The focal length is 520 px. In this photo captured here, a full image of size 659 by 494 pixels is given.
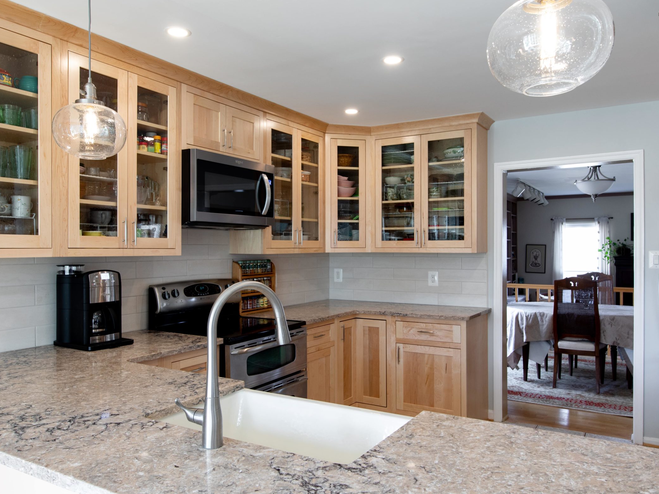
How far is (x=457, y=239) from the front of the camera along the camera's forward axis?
3.81 meters

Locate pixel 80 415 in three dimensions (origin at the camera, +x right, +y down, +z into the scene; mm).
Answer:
(-669, 453, 1381)

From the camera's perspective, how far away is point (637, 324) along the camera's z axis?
3469 millimetres

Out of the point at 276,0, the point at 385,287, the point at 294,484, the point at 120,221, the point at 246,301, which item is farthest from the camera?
the point at 385,287

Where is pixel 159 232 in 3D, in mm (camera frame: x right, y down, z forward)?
(-879, -74, 2676)

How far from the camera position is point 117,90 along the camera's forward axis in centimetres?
248

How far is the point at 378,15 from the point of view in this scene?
2.17 meters

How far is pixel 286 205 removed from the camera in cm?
367

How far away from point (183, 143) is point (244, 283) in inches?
72.9

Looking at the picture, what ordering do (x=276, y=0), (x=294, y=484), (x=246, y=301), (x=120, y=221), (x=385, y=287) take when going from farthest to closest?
(x=385, y=287), (x=246, y=301), (x=120, y=221), (x=276, y=0), (x=294, y=484)

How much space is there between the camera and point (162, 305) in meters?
2.94

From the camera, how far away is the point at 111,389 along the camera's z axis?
1.66 meters

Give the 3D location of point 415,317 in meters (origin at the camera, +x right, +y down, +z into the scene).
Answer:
(0.60, 0.49, 3.67)

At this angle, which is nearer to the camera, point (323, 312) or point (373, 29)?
point (373, 29)

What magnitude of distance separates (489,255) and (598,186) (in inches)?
116

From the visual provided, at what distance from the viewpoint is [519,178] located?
720 centimetres

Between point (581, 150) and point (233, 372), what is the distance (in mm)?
2806

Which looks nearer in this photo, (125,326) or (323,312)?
(125,326)

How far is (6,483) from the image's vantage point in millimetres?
1342

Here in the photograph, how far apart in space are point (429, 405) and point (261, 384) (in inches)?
53.8

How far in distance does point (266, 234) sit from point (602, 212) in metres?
7.90

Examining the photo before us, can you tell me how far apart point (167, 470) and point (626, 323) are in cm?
478

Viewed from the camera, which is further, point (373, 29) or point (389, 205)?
point (389, 205)
